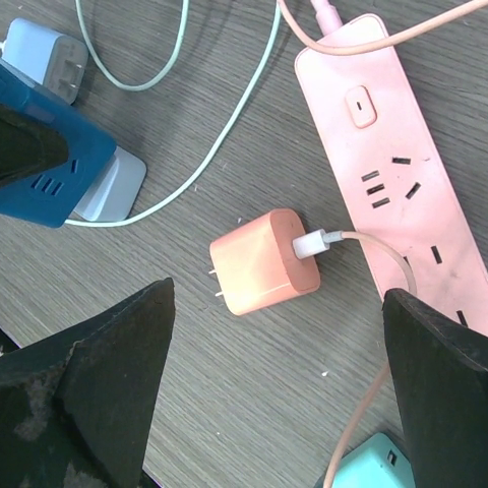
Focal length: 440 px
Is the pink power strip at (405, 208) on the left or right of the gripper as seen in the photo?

Right

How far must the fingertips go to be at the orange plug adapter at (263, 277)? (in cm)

5.8cm

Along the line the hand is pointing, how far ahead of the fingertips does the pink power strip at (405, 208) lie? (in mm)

48mm

